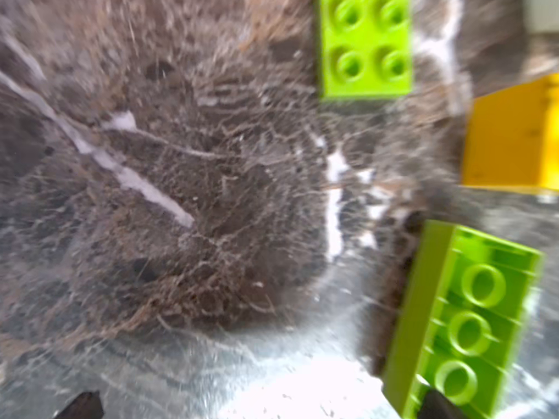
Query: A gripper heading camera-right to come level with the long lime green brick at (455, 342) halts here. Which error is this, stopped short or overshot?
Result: Stopped short
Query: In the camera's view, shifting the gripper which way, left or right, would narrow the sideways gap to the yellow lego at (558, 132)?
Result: Right
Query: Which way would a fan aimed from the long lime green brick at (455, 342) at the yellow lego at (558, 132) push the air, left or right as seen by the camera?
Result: Right
